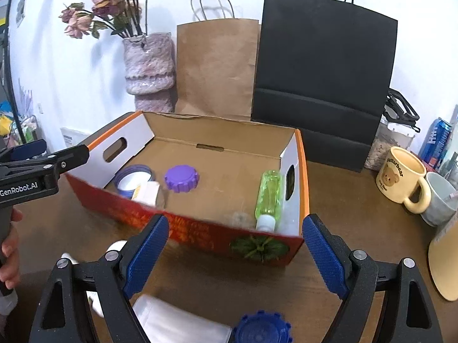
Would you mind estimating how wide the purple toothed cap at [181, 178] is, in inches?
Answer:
Around 2.1 inches across.
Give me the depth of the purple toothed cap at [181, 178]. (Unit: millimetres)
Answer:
The purple toothed cap at [181, 178] sits about 284 millimetres away.
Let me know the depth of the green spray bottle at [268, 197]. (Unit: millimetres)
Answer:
249 millimetres or so.
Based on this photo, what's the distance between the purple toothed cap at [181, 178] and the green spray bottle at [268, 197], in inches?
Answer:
approx 5.2 inches
